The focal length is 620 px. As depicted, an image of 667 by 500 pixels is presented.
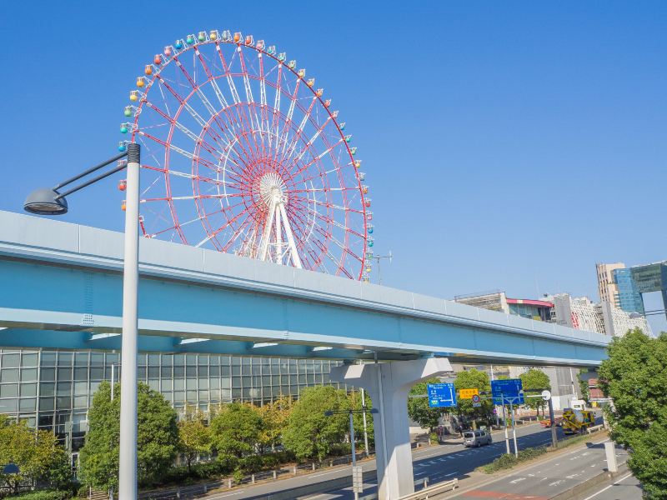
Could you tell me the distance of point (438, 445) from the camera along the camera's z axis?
7212 cm

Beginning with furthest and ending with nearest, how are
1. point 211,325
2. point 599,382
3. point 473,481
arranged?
point 473,481, point 599,382, point 211,325

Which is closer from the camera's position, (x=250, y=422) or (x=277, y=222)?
(x=277, y=222)

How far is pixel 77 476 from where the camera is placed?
43344 mm

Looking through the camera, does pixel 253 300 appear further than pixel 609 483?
No

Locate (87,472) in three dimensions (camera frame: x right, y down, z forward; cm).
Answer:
(-1607, 1454, 4062)

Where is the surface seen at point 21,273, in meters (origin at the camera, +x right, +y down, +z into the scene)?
(-7.59, 0.58, 15.09)

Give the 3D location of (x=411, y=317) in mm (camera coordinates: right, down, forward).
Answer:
(3908, 3407, 31125)

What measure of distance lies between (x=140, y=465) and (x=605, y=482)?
29.5m

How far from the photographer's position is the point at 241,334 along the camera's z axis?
20.5 meters

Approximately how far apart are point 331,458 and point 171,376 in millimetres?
17551

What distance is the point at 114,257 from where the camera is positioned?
16484 millimetres

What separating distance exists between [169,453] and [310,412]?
1555 cm

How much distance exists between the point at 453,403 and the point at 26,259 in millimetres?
34288

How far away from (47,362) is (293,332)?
36583 millimetres

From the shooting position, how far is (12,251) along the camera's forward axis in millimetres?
14383

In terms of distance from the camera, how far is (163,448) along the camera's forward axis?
41844 millimetres

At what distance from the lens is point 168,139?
3753 centimetres

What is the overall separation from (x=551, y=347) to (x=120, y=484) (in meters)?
43.8

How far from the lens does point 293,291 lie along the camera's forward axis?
22.7 metres

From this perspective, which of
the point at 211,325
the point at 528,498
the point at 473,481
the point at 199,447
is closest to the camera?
the point at 211,325

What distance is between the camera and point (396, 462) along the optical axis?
33.1 metres

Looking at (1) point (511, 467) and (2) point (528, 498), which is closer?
(2) point (528, 498)
